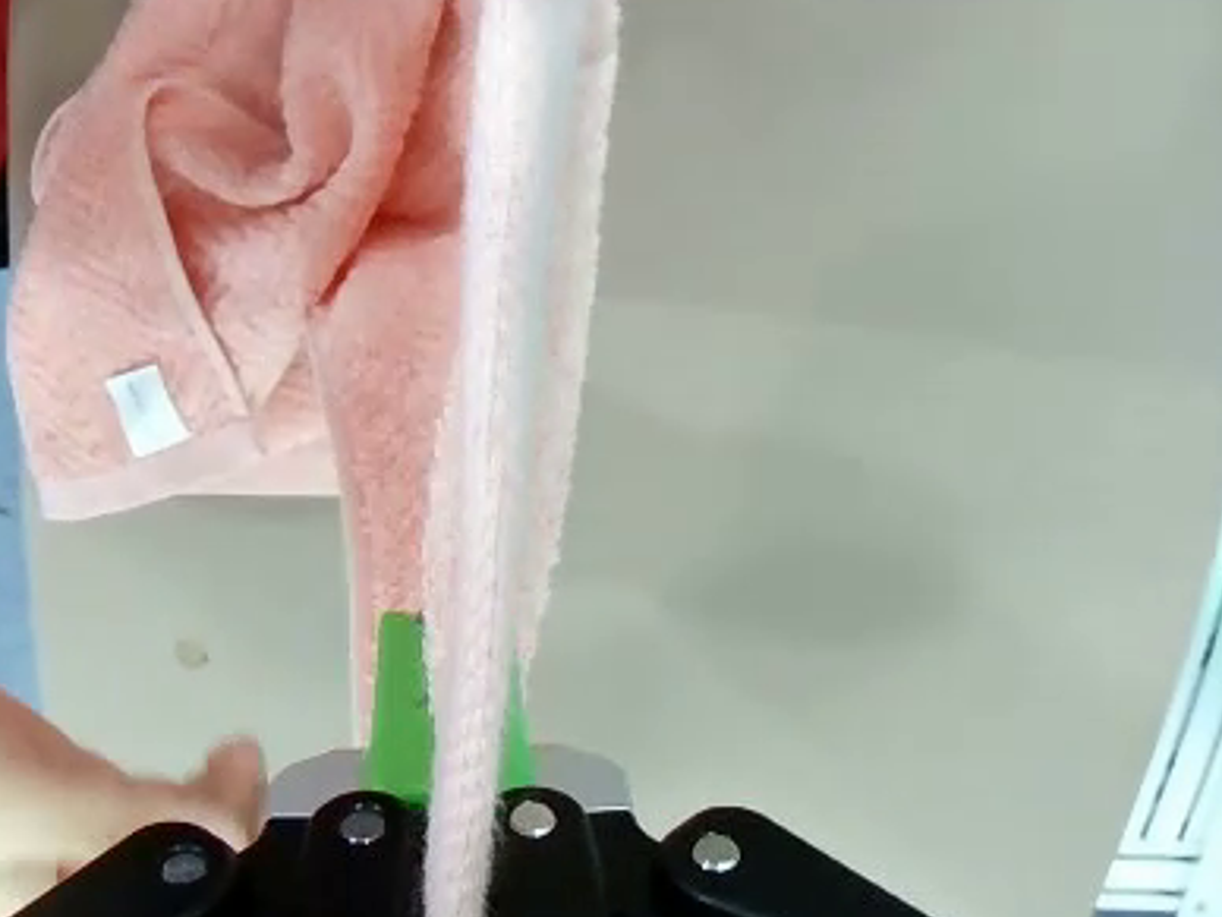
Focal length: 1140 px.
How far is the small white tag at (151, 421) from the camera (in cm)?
56.4
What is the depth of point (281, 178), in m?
0.441
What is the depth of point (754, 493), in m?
0.492
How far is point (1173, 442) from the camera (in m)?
0.437
